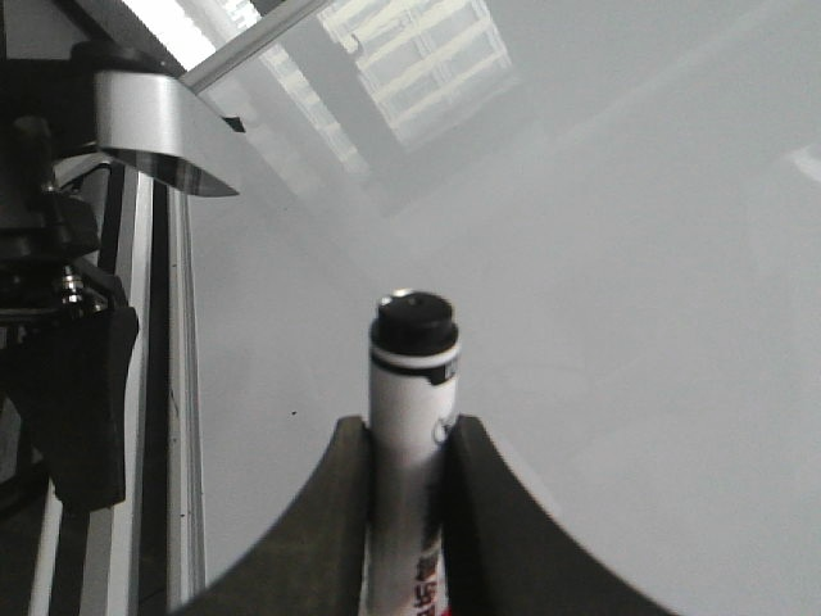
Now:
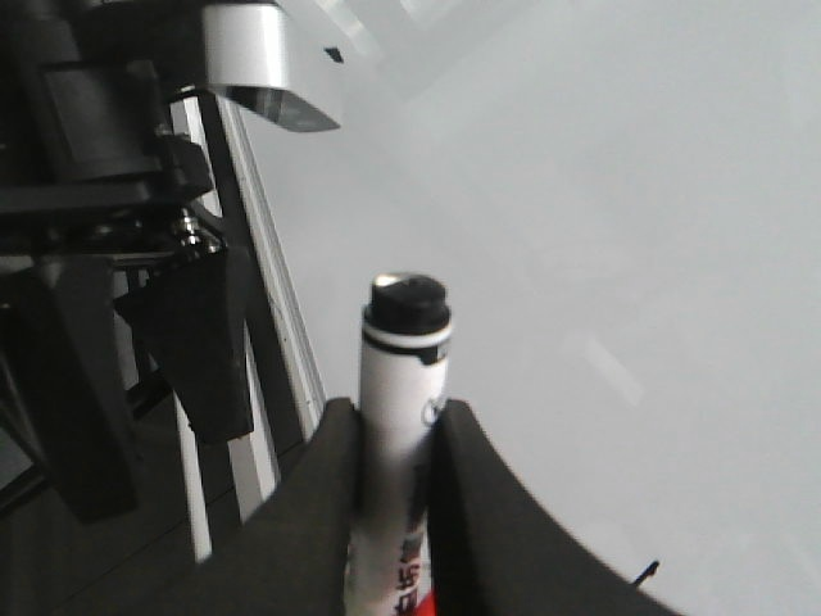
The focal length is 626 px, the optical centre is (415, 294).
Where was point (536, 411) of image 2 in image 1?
hidden
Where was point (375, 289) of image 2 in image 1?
moved
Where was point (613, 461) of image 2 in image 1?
hidden
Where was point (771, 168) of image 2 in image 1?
[686, 266]
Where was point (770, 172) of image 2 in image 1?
[684, 270]
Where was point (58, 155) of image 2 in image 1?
moved
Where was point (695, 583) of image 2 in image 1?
out of view
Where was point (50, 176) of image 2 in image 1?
moved
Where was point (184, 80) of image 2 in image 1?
moved
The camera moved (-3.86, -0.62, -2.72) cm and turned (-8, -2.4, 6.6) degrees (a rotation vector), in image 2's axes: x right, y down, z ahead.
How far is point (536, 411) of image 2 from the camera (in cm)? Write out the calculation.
Match in image 1: hidden, so can't triangulate
Depth: about 30.1 cm
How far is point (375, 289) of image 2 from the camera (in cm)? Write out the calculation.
Match in image 1: it moved, so can't triangulate
Depth: about 9.2 cm
